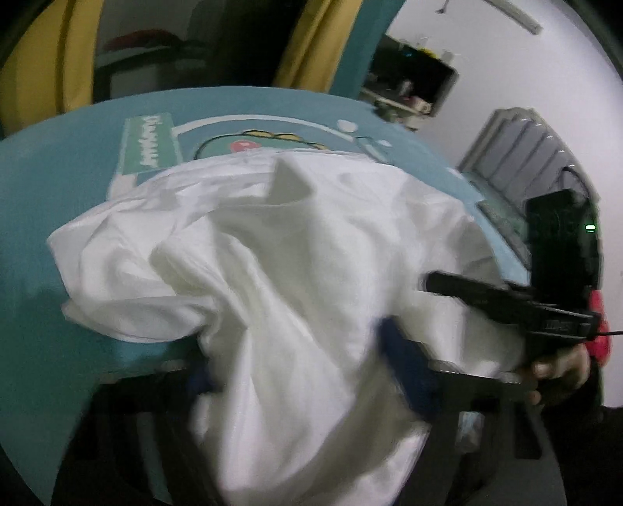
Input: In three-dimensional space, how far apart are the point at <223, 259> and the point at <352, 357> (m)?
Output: 0.073 m
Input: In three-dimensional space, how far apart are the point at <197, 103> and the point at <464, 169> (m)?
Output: 2.034 m
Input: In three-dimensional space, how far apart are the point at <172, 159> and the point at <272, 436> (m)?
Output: 0.221 m
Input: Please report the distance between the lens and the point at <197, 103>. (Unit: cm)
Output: 27.5 cm
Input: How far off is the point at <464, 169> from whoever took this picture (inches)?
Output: 63.0 in
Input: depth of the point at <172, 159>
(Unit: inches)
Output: 7.1 in
